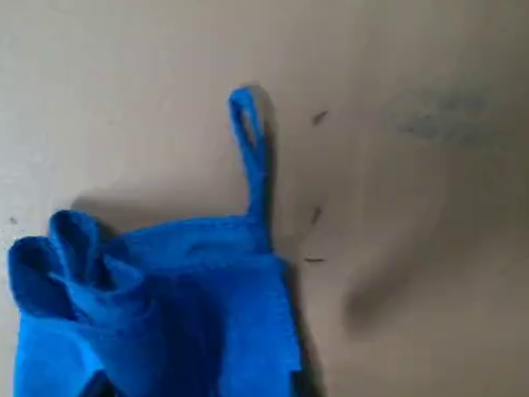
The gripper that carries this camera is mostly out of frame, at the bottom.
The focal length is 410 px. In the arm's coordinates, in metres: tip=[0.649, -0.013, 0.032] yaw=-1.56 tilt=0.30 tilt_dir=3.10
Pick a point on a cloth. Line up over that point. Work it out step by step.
Cloth: pixel (162, 323)
Where the gripper would land: (207, 351)
Offset right in the image ≈ -0.017 m
Offset up in the image ≈ 0.020 m
Image right, in the arm's axes = (cos(yaw), sin(yaw)) = (cos(-1.56), sin(-1.56)) = (0.011, -1.000)
Image up, in the arm's axes = (-sin(yaw), cos(yaw)) = (1.000, 0.011)
Move = offset right × image right + offset up × image up = -0.017 × (0.011, -1.000) + 0.020 × (1.000, 0.011) = (0.020, 0.017) m
New position = tip + move = (0.649, -0.013) + (0.020, 0.017) = (0.669, 0.004) m
Distance to move = √(0.020² + 0.017²) = 0.026 m
Already lined up (within 0.02 m)? 0.026 ≥ 0.02, so no
